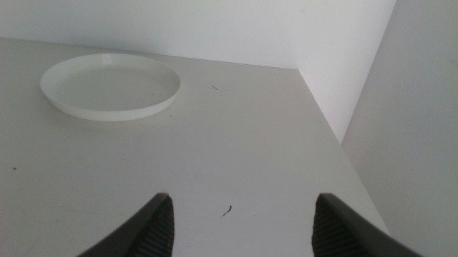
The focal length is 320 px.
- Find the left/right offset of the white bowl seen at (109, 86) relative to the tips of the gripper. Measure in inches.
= left: 7.3
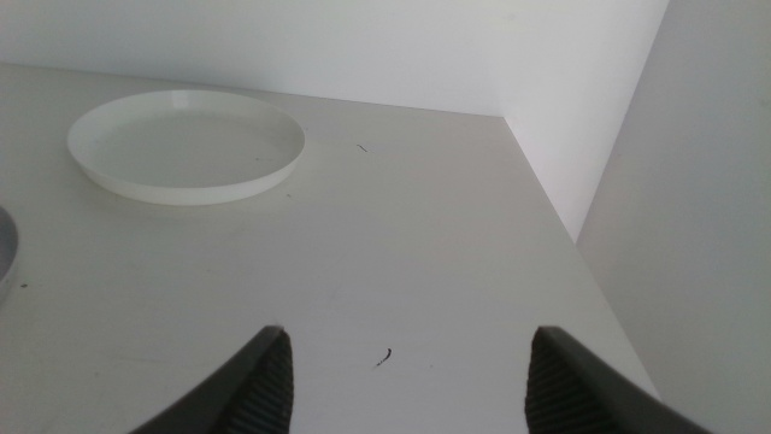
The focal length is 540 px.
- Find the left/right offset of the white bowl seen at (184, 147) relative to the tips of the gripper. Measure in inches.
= left: 7.3
